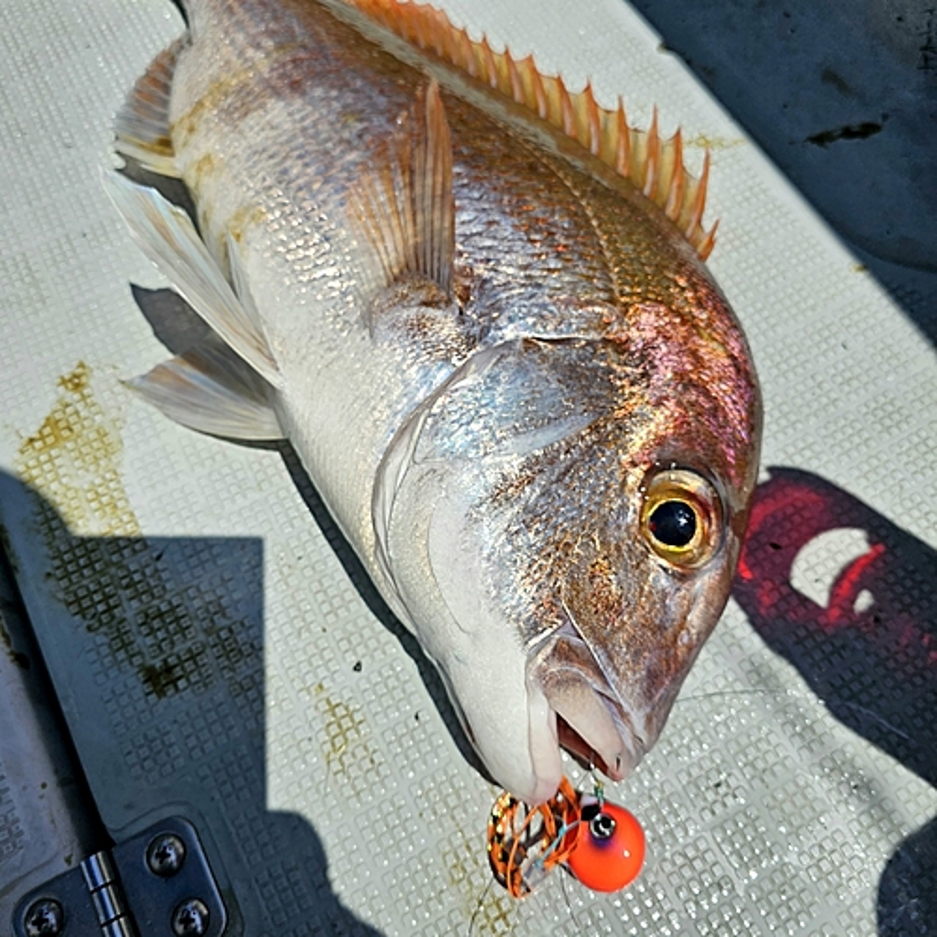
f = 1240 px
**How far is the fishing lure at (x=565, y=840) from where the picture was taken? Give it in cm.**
43.5 centimeters

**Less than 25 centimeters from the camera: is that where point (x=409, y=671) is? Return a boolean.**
False

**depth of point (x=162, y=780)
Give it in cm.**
44.9 centimeters

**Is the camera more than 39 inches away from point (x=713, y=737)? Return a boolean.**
False

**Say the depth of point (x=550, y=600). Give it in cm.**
37.5 centimeters

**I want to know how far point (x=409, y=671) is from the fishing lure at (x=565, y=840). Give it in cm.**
8.4 centimeters

